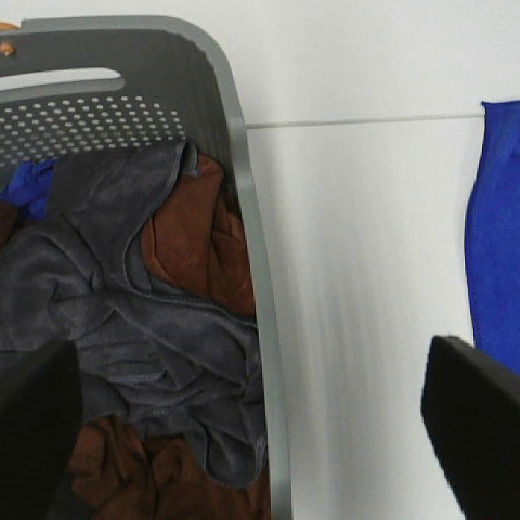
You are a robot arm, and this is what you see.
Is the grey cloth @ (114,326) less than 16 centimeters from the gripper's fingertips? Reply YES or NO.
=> NO.
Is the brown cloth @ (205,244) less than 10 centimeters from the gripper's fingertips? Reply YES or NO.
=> NO.
